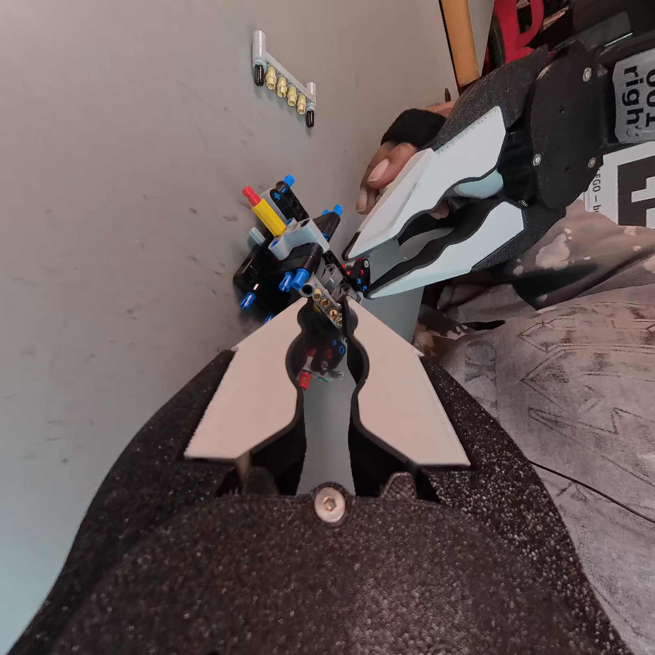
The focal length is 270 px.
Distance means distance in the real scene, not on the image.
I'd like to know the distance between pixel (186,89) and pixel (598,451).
31.2 centimeters.
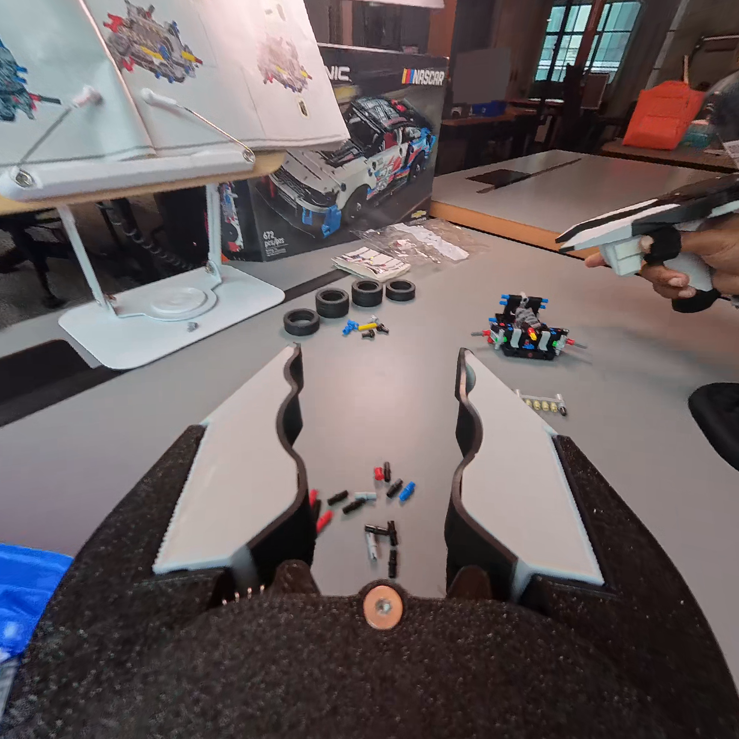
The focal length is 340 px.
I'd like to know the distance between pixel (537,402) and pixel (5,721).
38.9 centimeters.
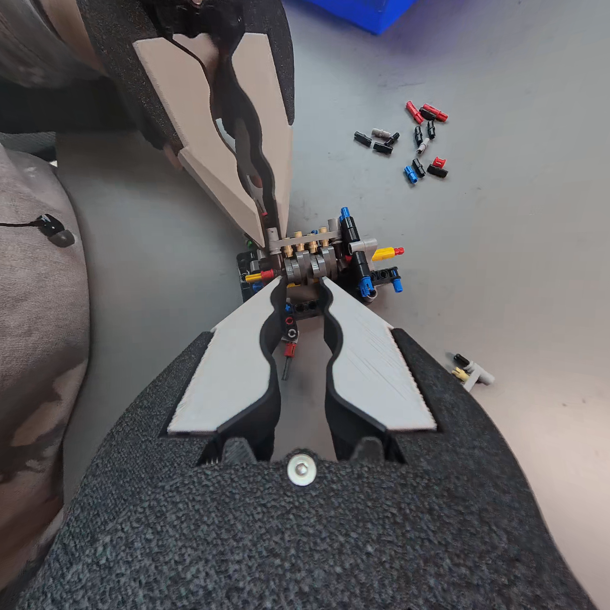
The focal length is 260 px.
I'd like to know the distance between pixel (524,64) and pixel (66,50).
37.7 centimeters.
